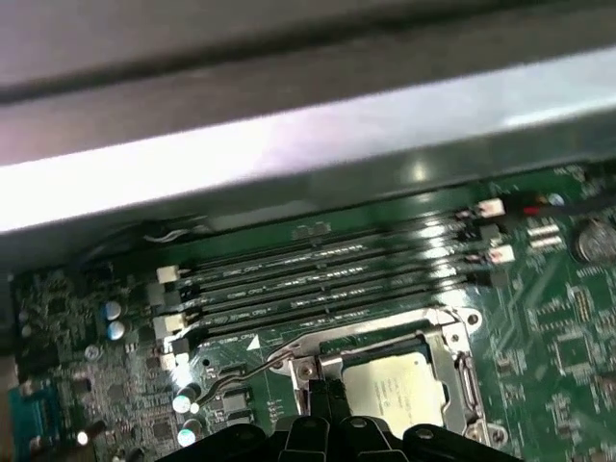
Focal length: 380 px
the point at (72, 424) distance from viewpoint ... 17.2 cm
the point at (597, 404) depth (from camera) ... 17.9 cm
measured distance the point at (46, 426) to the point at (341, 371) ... 13.2 cm
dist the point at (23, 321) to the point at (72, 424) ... 5.2 cm
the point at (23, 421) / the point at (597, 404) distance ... 26.0 cm
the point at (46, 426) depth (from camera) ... 16.6 cm
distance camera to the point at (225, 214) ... 16.6 cm
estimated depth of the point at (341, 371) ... 16.9 cm
